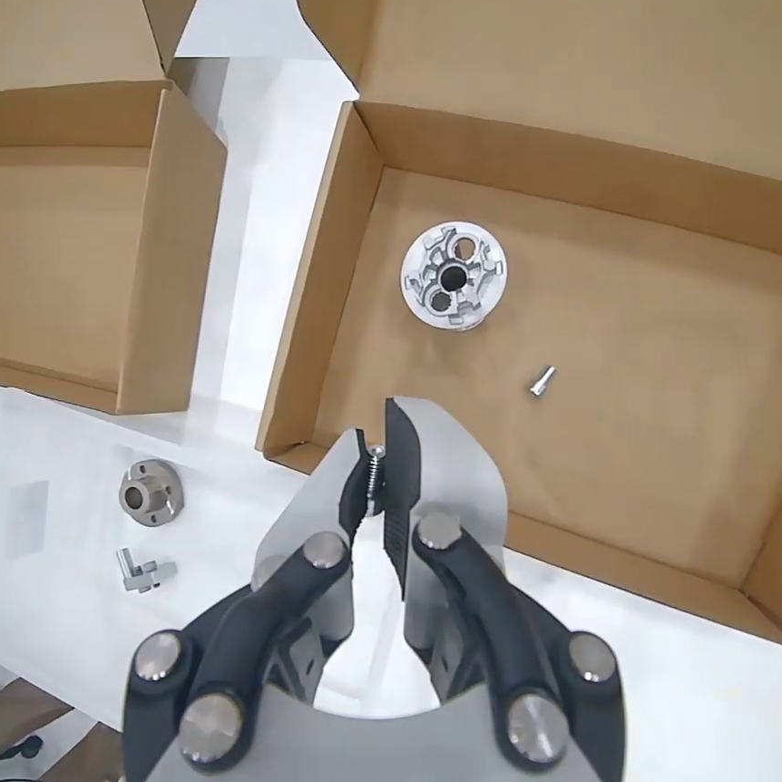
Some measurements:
Q1. Estimate the distance that separates the round slotted hub at x=454, y=279 and the screw at x=374, y=474.
A1. 16.5 centimetres

Q2. Tell me how wide the dull flange is.
A2. 5.0 centimetres

Q3. Could you check which is nearer to the camera, the screw or the dull flange?
A3. the screw

Q4. Range to the short pin?
A4. 28.7 centimetres

